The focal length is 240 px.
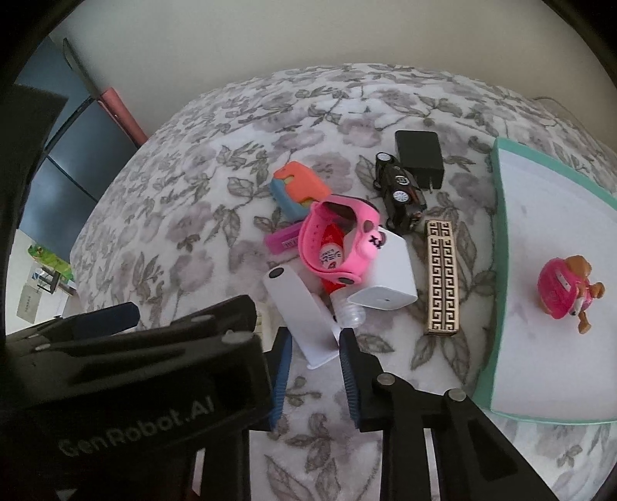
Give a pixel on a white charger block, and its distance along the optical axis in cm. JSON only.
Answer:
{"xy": [388, 276], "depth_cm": 12.5}

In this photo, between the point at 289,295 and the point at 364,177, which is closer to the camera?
the point at 289,295

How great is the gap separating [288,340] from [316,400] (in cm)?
5.8

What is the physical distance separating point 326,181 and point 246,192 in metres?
0.089

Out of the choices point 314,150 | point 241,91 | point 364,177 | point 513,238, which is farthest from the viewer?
point 241,91

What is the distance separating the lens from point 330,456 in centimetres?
11.8

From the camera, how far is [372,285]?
4.71 inches

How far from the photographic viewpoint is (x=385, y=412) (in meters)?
0.066

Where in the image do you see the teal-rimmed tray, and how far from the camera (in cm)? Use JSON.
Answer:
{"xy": [501, 247], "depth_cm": 12.6}

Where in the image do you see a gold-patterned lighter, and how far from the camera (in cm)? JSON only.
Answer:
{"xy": [442, 279], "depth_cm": 13.4}

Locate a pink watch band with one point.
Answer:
[339, 243]

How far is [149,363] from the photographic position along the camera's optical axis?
0.042 meters

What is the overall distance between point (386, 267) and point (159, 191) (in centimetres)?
37.6

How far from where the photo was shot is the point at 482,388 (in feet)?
0.317

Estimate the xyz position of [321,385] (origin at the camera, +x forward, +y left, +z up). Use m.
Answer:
(0.142, -0.006, -0.074)

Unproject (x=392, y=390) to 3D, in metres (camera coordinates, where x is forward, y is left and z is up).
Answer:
(0.072, -0.028, -0.041)

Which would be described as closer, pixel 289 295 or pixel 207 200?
pixel 289 295

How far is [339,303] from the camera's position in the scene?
14.3 centimetres

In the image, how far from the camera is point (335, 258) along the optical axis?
156 millimetres

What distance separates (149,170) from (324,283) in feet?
1.599

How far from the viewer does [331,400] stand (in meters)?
0.136

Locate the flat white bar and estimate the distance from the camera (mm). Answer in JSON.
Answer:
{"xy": [299, 314], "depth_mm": 124}
